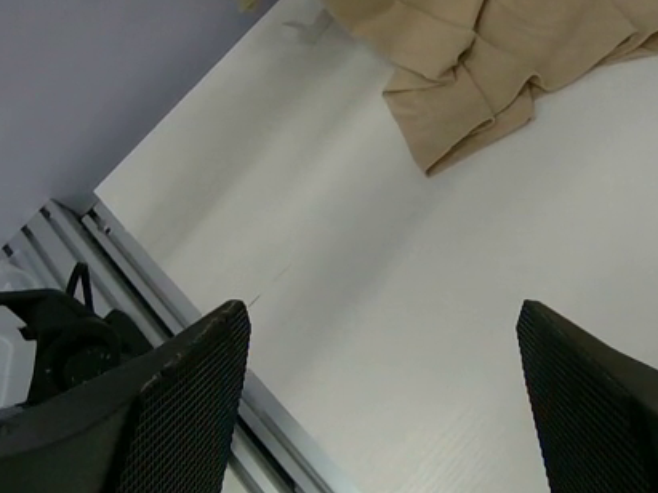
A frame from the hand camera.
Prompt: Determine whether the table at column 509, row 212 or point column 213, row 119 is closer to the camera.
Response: The table at column 509, row 212 is closer to the camera.

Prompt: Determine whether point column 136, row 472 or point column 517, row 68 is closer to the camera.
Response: Point column 136, row 472 is closer to the camera.

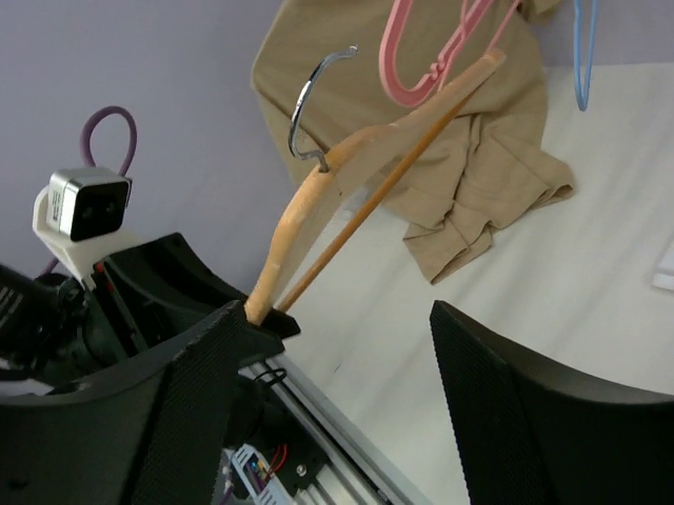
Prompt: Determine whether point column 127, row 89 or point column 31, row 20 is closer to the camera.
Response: Point column 31, row 20 is closer to the camera.

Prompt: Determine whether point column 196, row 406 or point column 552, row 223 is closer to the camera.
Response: Point column 196, row 406 is closer to the camera.

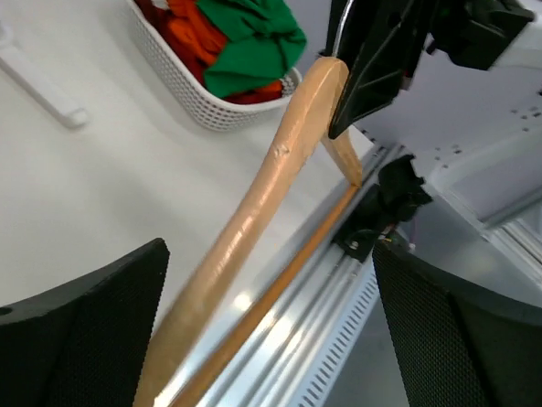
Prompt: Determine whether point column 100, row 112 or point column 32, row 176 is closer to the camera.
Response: Point column 32, row 176 is closer to the camera.

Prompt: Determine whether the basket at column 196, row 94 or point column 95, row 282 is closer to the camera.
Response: Point column 95, row 282 is closer to the camera.

